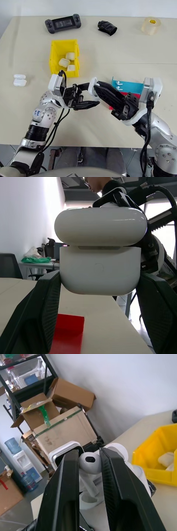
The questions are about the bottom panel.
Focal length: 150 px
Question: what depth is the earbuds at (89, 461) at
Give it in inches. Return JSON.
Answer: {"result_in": 3.9}

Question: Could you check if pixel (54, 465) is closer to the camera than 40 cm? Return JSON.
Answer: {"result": true}

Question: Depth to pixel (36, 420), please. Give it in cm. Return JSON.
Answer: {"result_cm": 103.5}

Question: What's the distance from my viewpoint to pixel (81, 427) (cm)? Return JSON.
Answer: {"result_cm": 115.3}

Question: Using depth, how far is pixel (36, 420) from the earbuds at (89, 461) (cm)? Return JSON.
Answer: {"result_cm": 102.4}

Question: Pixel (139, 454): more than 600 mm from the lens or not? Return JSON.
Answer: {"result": false}

